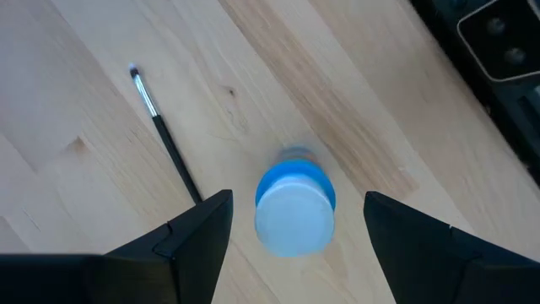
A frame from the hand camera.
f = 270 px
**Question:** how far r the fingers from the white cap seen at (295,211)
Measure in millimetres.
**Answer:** 20 mm

